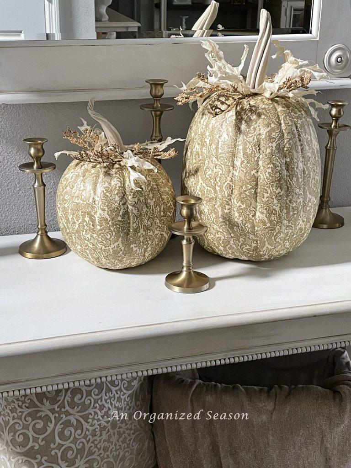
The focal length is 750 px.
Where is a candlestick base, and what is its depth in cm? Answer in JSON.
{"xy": [42, 247], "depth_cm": 144.2}
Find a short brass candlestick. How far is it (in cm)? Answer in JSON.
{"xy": [39, 186], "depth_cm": 140.9}
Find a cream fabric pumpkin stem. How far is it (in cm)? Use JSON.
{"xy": [260, 53], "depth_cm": 131.3}
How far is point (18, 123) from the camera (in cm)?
147.1
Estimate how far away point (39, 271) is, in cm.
138.0
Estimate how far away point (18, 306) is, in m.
1.267
